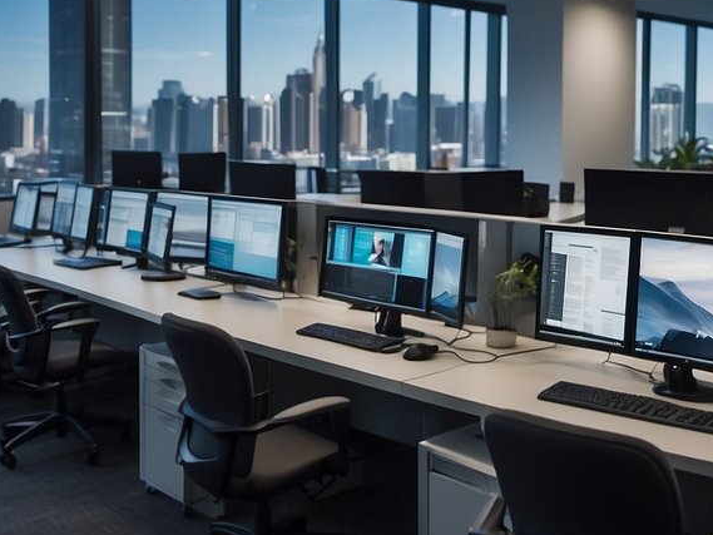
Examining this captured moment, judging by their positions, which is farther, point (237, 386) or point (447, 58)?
point (447, 58)

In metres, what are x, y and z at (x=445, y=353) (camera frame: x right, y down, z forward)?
(0.31, 0.29, 3.00)

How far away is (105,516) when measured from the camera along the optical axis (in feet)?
11.6

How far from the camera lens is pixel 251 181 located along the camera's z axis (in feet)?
15.7

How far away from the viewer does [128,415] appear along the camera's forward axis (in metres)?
4.79

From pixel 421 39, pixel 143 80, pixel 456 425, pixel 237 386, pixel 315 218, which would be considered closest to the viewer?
pixel 237 386

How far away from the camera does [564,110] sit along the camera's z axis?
8.10 m

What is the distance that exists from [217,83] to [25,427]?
4.41m

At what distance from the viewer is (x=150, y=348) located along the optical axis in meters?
3.61

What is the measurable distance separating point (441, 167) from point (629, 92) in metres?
2.11

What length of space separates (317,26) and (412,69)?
1.34 metres

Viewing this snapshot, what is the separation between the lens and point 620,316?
2.54 m

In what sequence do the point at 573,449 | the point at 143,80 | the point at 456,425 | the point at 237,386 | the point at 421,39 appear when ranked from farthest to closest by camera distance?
1. the point at 421,39
2. the point at 143,80
3. the point at 456,425
4. the point at 237,386
5. the point at 573,449

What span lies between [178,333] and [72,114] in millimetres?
5041

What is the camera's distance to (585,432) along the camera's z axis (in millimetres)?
1627

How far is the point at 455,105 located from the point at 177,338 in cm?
756

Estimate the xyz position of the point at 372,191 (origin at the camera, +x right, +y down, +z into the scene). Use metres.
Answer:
(0.08, -0.37, 4.20)

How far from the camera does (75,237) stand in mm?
5425

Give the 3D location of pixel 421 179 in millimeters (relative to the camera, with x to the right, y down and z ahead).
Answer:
(316, -422, 4183)

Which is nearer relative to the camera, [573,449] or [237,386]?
[573,449]

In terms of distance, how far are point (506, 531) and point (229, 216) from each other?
2513 millimetres

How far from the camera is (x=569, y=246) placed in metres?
2.66

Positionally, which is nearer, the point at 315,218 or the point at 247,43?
the point at 315,218
